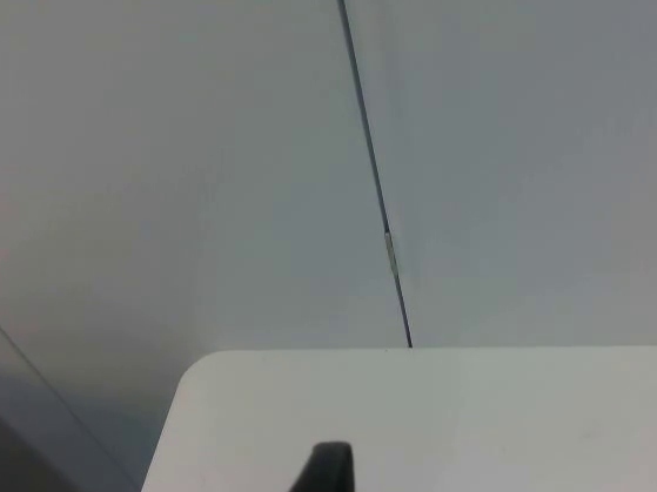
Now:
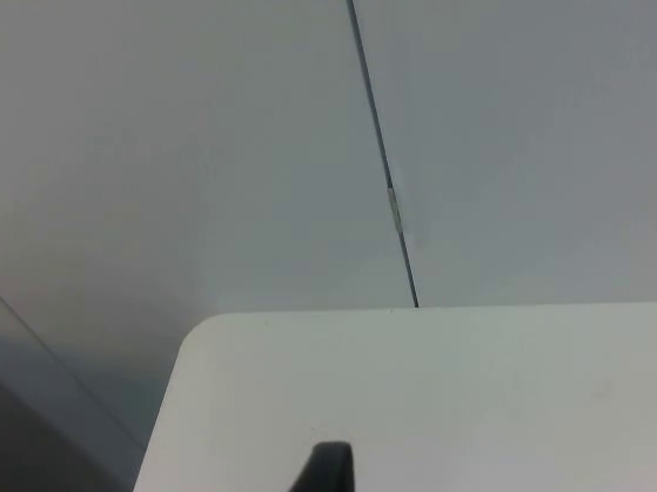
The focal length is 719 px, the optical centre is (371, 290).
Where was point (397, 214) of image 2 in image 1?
[393, 257]
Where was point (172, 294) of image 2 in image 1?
[172, 331]
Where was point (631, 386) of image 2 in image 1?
[618, 427]
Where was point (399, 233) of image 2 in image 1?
[394, 275]
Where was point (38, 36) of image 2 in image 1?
[56, 86]
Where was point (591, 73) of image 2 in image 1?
[576, 129]
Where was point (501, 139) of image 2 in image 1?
[492, 188]
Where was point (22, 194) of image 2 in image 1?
[32, 233]
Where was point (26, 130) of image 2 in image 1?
[39, 173]
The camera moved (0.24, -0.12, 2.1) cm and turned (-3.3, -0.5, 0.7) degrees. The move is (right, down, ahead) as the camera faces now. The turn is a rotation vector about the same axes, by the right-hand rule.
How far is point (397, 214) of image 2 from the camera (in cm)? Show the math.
Match in image 1: (393, 257)
Lens distortion: small
Without the rotation = (393, 257) rotated by (3.3, 0.5, -0.7) degrees = (399, 215)
Disparity in x = 399 - 397 = 2 px, too small to triangulate
Estimated depth ~ 54.8 cm
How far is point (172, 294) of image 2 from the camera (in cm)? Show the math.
Match in image 1: (172, 331)
Lens distortion: small
Without the rotation = (172, 331) rotated by (3.3, 0.5, -0.7) degrees = (179, 292)
Disparity in x = 179 - 172 = 7 px, too small to triangulate
Estimated depth ~ 66.2 cm
